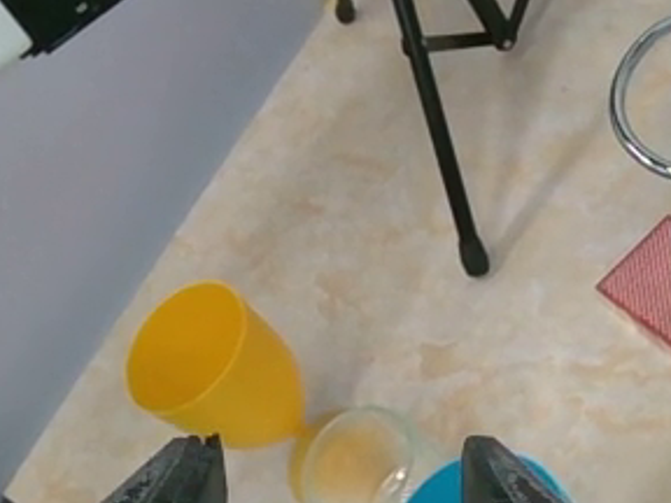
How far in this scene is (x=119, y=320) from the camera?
2.885ft

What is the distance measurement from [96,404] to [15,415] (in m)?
0.111

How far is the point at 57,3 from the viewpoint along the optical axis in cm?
36.1

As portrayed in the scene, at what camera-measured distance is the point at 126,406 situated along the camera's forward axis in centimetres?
81.3

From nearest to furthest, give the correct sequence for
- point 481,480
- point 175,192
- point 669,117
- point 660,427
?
point 481,480, point 660,427, point 669,117, point 175,192

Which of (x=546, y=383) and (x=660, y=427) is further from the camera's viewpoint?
(x=546, y=383)

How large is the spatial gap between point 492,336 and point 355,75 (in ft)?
1.066

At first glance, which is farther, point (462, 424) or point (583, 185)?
point (583, 185)

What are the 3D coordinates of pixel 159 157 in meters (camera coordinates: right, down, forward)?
(-0.163, -0.086, 0.950)

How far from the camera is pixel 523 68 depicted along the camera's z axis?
0.786 m

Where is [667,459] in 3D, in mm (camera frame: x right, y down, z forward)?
(185, 116, 549)

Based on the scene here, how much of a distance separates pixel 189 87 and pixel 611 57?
0.399m

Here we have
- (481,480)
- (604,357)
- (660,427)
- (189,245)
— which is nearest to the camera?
(481,480)

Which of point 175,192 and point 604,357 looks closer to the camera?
point 604,357

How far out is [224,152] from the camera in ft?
3.288

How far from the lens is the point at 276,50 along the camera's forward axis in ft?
3.333

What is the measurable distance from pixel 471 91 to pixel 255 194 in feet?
0.673

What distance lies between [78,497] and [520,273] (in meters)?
0.387

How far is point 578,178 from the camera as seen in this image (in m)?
0.696

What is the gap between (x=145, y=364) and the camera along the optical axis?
22.83 inches

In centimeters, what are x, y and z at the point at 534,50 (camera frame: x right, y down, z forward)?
(15.5, -15.5, 79.1)

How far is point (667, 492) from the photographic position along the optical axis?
0.539m

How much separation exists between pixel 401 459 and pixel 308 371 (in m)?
0.124
